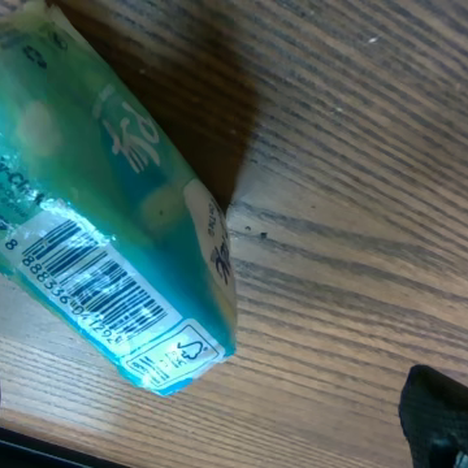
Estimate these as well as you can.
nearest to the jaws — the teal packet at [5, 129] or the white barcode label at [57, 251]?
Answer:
the white barcode label
